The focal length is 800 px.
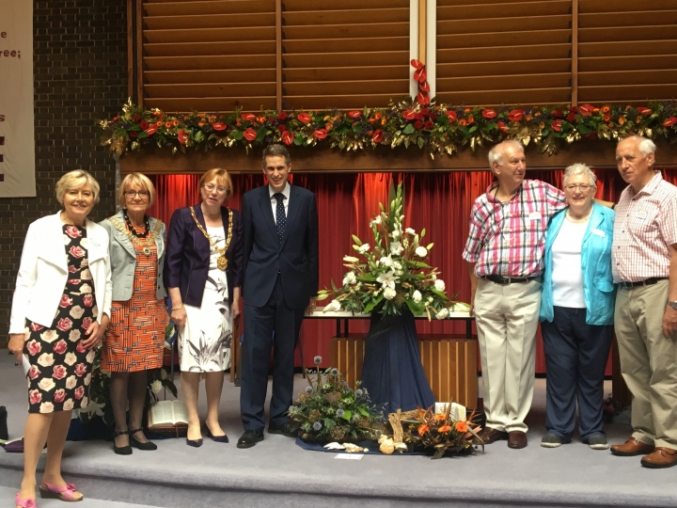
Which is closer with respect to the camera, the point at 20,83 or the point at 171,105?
the point at 171,105

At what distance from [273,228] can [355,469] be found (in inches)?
54.6

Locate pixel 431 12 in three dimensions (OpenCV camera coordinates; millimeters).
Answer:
(700, -1822, 6040)

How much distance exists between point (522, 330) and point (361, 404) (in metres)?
0.97

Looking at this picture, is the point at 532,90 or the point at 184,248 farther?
the point at 532,90

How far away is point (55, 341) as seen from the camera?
359 centimetres

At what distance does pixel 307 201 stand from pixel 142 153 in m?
2.29

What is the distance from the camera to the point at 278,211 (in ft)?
14.7

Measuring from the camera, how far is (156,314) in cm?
425

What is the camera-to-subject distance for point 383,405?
14.9 ft

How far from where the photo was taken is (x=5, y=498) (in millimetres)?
3961

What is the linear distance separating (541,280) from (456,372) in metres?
0.79

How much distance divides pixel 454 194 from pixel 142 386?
10.6 ft

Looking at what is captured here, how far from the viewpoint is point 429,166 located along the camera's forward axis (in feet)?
19.8

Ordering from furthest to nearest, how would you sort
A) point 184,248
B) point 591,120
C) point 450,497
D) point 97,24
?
1. point 97,24
2. point 591,120
3. point 184,248
4. point 450,497

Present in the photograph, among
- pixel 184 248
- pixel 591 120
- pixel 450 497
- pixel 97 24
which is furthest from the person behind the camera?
pixel 97 24

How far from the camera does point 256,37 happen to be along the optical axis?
20.6 feet

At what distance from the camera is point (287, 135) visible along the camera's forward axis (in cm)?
601

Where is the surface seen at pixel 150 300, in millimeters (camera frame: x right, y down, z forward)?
(-983, 244, 4216)

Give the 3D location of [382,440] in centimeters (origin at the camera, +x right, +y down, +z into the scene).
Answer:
(23, 98, 420)

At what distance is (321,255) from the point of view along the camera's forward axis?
22.2 feet

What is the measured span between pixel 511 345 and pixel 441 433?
63cm
